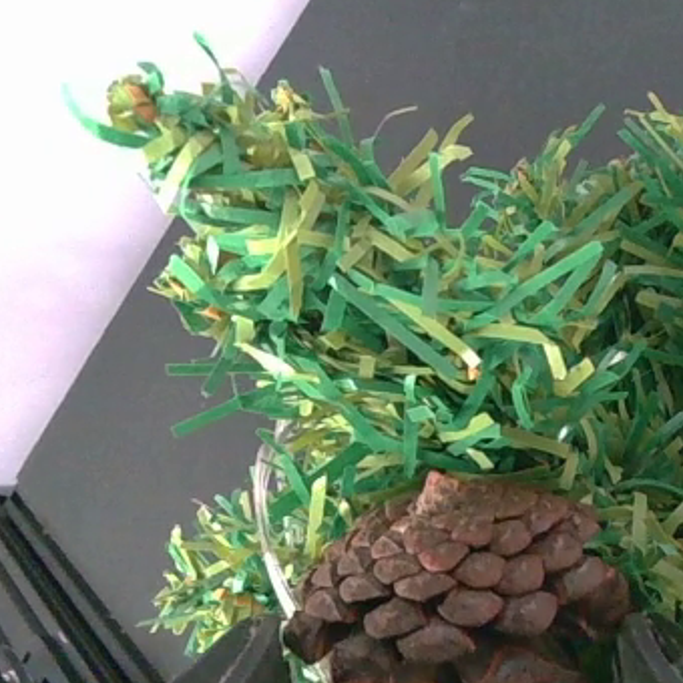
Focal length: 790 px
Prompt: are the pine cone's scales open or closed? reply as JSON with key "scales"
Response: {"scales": "closed"}

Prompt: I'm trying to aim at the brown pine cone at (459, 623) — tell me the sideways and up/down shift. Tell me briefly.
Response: Shift 1 mm to the right and 8 mm up.

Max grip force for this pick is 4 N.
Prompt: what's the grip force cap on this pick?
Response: 4 N

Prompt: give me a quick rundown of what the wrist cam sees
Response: A brown pine cone sits at the bottom of the view between dark gripper fingers, with bushy green and yellow-green artificial foliage above and around it. A clear strand, like a wire or tube, runs down the left of the foliage. Behind it is a dark grey surface, with a bright white area at top left and some black rail-like parts at bottom left.

